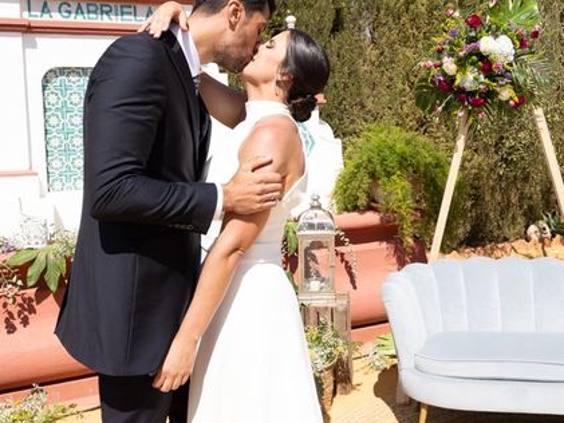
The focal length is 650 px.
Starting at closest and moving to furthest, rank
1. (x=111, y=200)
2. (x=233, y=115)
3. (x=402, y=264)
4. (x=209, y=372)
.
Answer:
1. (x=111, y=200)
2. (x=209, y=372)
3. (x=233, y=115)
4. (x=402, y=264)

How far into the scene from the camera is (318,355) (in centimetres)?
398

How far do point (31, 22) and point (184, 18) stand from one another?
3573 mm

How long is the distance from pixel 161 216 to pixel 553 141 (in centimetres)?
714

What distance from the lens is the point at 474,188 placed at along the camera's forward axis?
8.34 m

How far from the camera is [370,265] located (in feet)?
16.9

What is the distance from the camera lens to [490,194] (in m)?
8.43

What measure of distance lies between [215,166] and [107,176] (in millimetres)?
815

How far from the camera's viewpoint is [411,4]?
821 cm

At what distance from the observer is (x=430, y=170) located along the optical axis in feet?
17.5

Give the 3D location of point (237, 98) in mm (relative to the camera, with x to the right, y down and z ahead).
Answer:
(-182, -466, 2636)

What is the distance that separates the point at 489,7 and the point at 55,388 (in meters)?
3.86

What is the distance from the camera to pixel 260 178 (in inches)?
74.2

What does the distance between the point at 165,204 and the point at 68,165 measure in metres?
3.96

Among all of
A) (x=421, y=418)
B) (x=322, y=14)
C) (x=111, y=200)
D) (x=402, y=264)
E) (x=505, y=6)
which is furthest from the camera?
(x=322, y=14)

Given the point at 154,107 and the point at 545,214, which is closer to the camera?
the point at 154,107

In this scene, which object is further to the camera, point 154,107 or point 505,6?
point 505,6

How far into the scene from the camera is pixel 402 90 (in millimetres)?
8270

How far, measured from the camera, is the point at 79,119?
5.41m

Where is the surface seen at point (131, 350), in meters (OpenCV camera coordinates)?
(-0.42, 0.39, 1.86)

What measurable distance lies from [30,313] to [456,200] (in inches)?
150

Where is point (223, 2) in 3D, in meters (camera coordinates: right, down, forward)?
(-0.19, -0.68, 2.06)

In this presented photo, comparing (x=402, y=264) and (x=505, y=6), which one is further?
(x=402, y=264)
